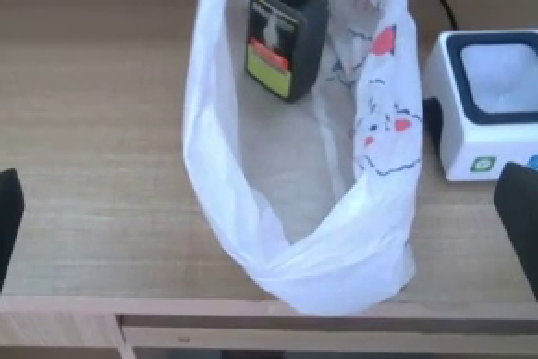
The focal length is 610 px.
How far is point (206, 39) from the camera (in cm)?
40.6
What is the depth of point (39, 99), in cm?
54.5
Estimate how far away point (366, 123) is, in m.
0.42
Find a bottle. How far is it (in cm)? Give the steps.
Pixel: (287, 2)
Opposite edges: (248, 18), (325, 23)
Size in the image = √((325 − 248)² + (23 − 18)²) = 77 px
True size ≈ 6.5 cm
Depth = focal length × true size / size in the image = 610 × 6.5 / 77 = 51.5 cm
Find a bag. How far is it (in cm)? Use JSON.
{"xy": [304, 167], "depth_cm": 50.6}
